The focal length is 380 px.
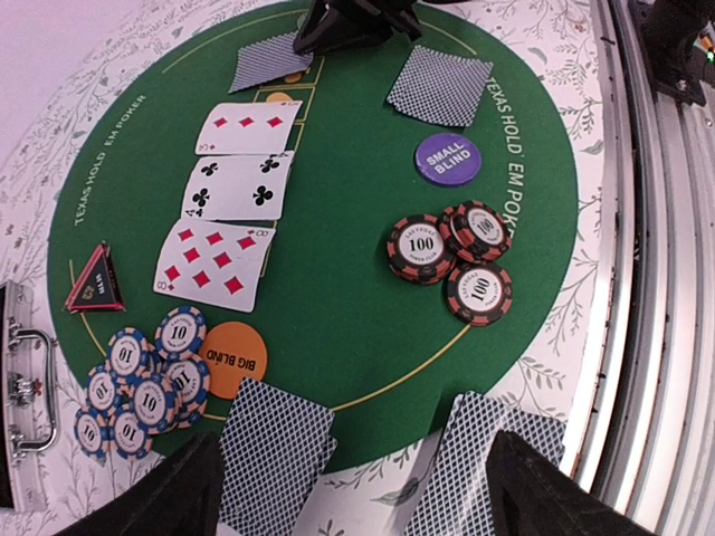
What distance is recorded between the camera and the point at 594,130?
0.844 ft

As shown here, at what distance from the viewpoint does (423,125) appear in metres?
0.27

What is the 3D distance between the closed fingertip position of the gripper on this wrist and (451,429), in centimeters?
10.2

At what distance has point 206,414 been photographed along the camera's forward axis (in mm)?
212

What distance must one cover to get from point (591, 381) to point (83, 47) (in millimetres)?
753

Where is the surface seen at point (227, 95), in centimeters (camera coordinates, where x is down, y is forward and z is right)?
(-15.8, 32.3, -12.0)

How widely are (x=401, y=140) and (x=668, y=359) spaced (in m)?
0.24

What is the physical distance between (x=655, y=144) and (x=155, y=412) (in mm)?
429

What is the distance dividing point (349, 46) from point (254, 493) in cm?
34.4

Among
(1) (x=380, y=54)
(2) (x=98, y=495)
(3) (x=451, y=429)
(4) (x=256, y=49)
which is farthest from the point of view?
(4) (x=256, y=49)

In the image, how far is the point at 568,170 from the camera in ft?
0.80

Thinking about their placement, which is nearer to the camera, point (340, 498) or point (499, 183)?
point (340, 498)

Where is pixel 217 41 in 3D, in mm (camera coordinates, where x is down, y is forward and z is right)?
(-254, 370, -158)

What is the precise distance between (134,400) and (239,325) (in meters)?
0.09

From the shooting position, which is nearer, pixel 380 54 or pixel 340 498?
pixel 340 498

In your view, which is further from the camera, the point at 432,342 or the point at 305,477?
the point at 432,342

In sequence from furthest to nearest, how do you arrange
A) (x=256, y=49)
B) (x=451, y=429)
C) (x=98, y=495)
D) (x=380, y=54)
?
(x=256, y=49), (x=380, y=54), (x=98, y=495), (x=451, y=429)

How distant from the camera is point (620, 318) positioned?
213 mm

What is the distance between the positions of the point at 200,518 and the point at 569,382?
0.20 m

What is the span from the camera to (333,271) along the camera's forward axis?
238 mm

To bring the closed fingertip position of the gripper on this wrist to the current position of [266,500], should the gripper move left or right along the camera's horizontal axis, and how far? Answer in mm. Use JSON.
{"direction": "left", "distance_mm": 51}

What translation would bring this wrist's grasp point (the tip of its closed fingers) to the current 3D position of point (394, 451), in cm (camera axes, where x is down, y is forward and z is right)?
(5.2, 9.8, 2.2)

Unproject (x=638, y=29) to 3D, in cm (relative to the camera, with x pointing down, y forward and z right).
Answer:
(-27.1, 29.9, 33.0)

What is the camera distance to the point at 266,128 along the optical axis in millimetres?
289

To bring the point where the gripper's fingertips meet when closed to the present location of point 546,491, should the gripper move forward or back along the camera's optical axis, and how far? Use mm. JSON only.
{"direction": "back", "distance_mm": 31}

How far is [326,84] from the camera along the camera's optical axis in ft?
1.01

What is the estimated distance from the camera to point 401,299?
22.5 centimetres
